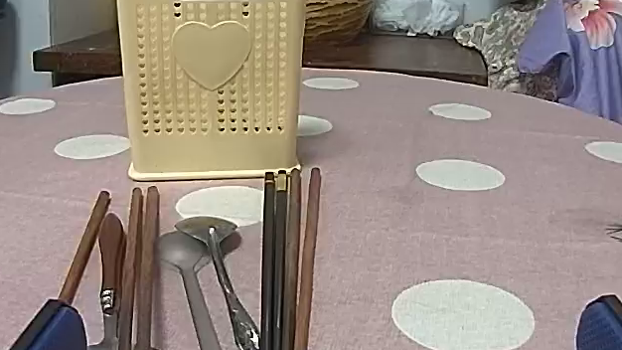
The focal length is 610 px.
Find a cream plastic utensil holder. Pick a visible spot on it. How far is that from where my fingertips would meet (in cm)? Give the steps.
Where the fingertips would meet: pixel (334, 297), depth ≈ 12.9 cm
Cream plastic utensil holder: pixel (209, 41), depth ≈ 42.6 cm
Ahead = object depth − fingertip depth = 42.6 − 12.9 = 29.7 cm
Right of the fingertips ≈ -8.7 cm
Down from the fingertips ≈ -9.9 cm
Straight-line distance = √(ahead² + right² + down²) = √(29.7² + (-8.7)² + (-9.9)²) = 32.5 cm
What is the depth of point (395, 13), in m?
1.272
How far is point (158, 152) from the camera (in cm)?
44.7
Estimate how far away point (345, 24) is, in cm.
106.0
